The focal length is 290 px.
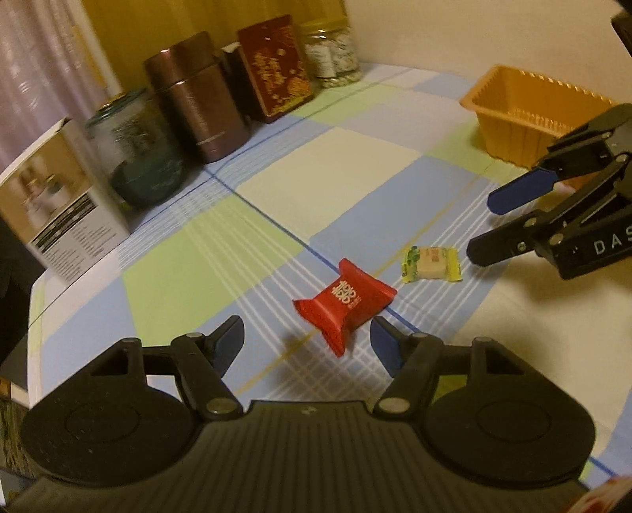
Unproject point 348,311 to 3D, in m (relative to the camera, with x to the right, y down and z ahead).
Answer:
(0.026, 0.038, 0.180)

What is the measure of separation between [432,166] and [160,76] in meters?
0.370

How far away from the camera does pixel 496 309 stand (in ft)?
0.558

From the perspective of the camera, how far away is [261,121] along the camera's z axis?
0.465m

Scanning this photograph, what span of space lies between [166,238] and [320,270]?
20.2 centimetres

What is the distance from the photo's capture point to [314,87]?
527 millimetres

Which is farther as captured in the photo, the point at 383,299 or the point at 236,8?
the point at 236,8

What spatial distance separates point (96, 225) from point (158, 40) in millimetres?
310

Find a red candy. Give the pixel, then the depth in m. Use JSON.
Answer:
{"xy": [346, 302], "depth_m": 0.183}

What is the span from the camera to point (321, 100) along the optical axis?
473 millimetres

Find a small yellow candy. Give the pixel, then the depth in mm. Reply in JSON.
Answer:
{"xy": [431, 263], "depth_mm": 199}

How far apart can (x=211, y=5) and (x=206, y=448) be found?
0.573m

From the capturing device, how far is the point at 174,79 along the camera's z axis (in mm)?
329

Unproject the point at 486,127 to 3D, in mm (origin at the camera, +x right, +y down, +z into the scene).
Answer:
(180, -124, 239)

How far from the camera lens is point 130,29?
302mm

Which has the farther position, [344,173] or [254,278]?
[344,173]

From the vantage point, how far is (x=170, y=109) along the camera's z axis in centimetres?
36.3

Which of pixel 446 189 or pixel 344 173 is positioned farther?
pixel 344 173

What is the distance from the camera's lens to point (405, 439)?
0.049m
